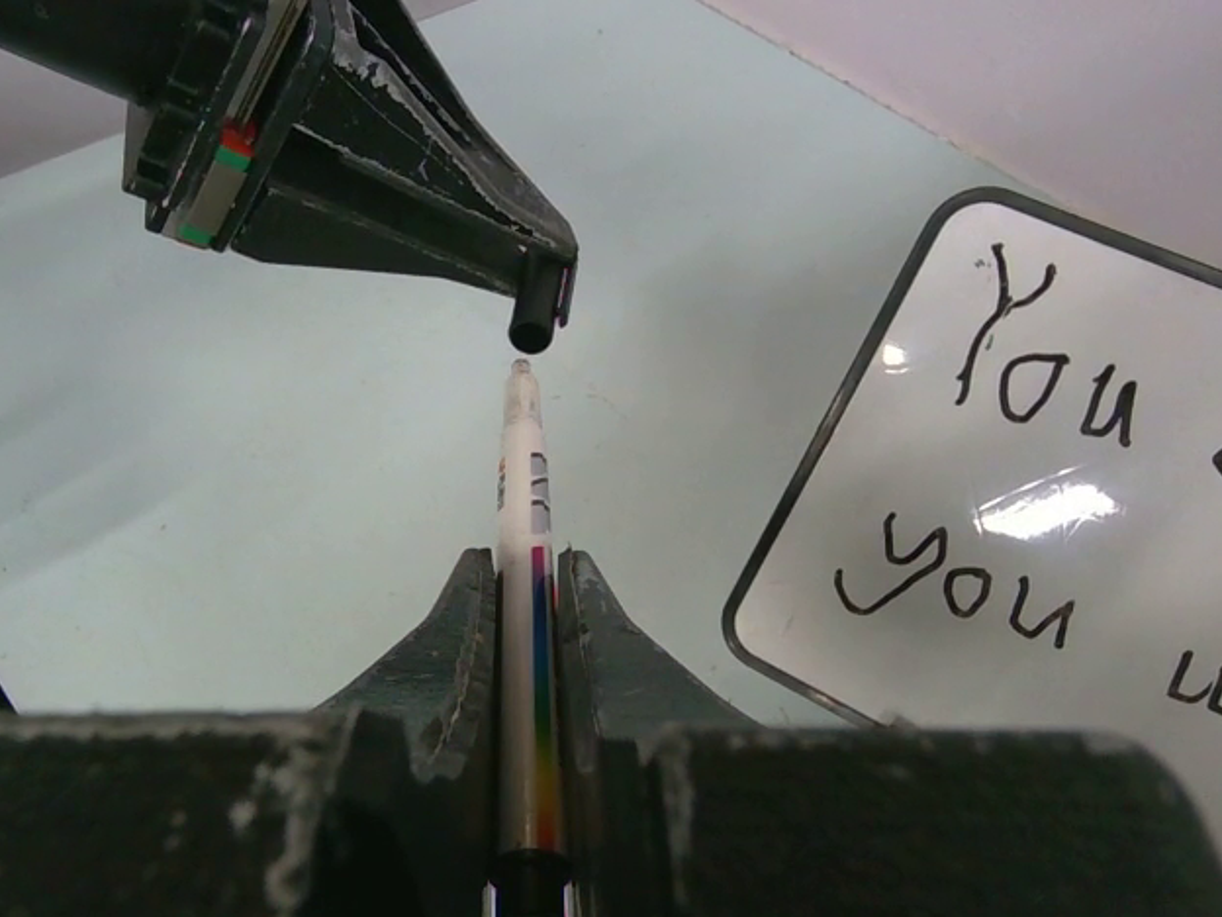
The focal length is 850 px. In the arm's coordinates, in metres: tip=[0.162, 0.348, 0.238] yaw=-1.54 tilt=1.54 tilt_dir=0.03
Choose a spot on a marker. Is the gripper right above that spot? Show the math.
Marker: at (531, 863)
Spot straight below the gripper: (532, 570)
Gap right in the image ≈ -0.001 m
Gap up in the image ≈ -0.056 m
Image right, in the arm's axes = (cos(yaw), sin(yaw)) = (cos(-1.54), sin(-1.54)) = (0.031, -1.000)
Image up, in the arm's axes = (-sin(yaw), cos(yaw)) = (1.000, 0.031)
Move = gap right × image right + gap up × image up = -0.001 × (0.031, -1.000) + (-0.056) × (1.000, 0.031) = (-0.056, -0.001) m
Target = tip + move = (0.162, 0.348) + (-0.056, -0.001) = (0.106, 0.347) m
Length of the move = √((-0.056)² + (-0.001)²) = 0.056 m
Lined up (within 0.02 m)? 0.056 ≥ 0.02, so no
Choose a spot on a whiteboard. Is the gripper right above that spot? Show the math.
Whiteboard: at (1056, 557)
Spot straight below the gripper: (532, 570)
Gap right in the image ≈ 0.204 m
Gap up in the image ≈ 0.090 m
Image right, in the arm's axes = (cos(yaw), sin(yaw)) = (cos(-1.54), sin(-1.54)) = (0.031, -1.000)
Image up, in the arm's axes = (-sin(yaw), cos(yaw)) = (1.000, 0.031)
Move = gap right × image right + gap up × image up = 0.204 × (0.031, -1.000) + 0.090 × (1.000, 0.031) = (0.096, -0.201) m
Target = tip + move = (0.162, 0.348) + (0.096, -0.201) = (0.258, 0.147) m
Length of the move = √(0.096² + (-0.201)²) = 0.223 m
Lined up (within 0.02 m)? 0.223 ≥ 0.02, so no
